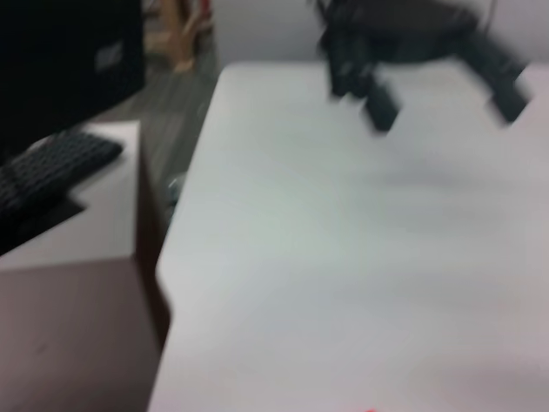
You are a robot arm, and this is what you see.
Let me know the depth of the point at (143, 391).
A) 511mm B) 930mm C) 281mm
B
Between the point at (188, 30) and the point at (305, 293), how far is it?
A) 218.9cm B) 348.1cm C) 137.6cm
A
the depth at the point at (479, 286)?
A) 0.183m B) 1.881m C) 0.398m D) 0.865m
C
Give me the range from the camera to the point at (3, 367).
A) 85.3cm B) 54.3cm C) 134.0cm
A
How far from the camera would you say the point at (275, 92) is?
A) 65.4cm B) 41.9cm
A
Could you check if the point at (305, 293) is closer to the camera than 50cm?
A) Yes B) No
A
